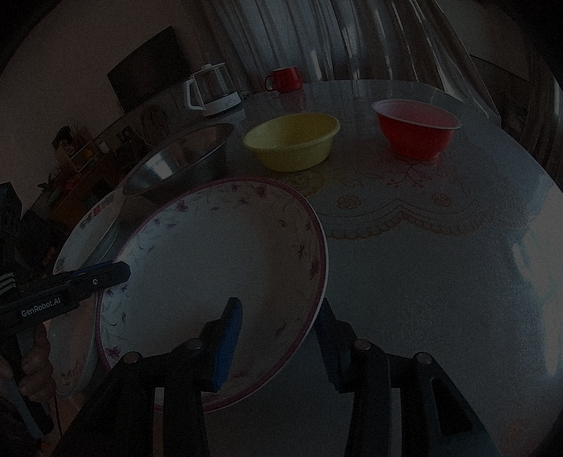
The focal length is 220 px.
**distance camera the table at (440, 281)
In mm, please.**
around 119 millimetres

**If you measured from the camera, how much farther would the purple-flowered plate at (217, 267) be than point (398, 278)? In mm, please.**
around 43 millimetres

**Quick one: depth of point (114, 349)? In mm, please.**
around 124 millimetres

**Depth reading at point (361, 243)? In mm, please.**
around 158 millimetres

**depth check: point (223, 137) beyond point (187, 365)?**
yes

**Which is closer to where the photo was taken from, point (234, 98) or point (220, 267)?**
point (220, 267)

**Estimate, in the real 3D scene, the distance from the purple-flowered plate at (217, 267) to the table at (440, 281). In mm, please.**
around 174 millimetres

